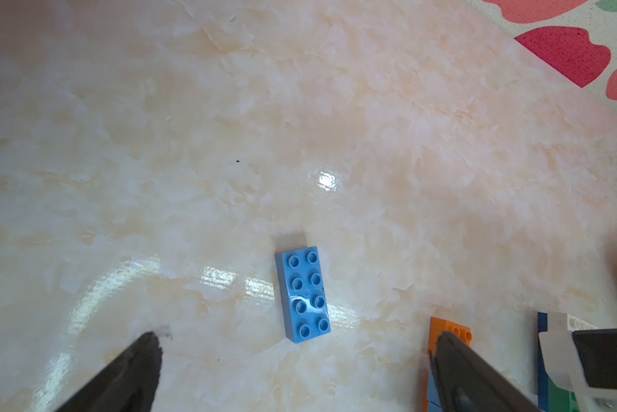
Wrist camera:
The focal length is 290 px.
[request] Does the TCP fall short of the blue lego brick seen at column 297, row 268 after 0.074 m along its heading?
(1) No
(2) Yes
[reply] 2
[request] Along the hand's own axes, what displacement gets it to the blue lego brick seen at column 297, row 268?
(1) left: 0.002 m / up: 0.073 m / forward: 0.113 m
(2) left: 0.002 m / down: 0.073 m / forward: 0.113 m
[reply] 2
